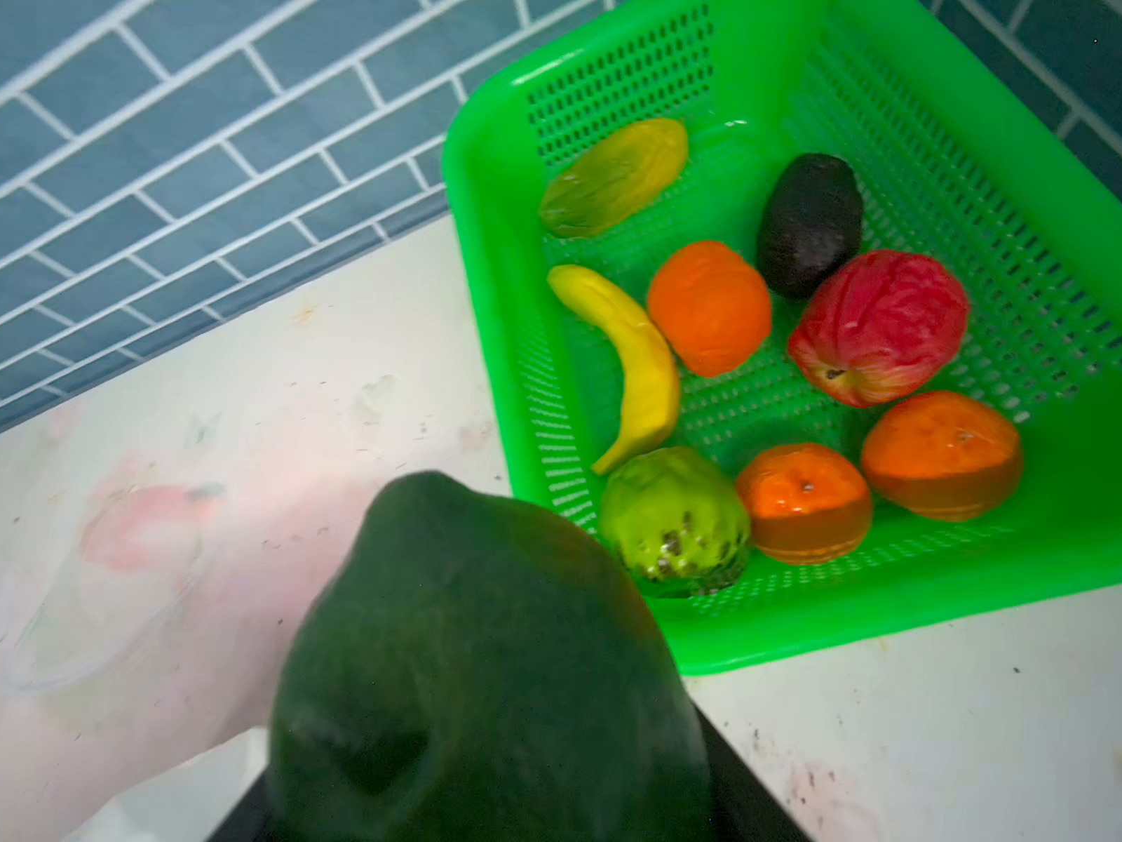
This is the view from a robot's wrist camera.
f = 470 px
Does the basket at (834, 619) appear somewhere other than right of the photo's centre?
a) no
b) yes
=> a)
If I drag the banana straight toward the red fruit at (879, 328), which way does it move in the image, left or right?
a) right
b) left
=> a)
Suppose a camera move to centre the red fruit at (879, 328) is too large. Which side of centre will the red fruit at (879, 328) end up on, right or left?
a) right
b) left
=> b)
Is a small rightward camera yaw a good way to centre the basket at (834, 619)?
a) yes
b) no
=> a)
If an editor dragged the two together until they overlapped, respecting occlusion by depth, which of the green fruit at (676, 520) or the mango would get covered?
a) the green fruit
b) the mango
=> b)
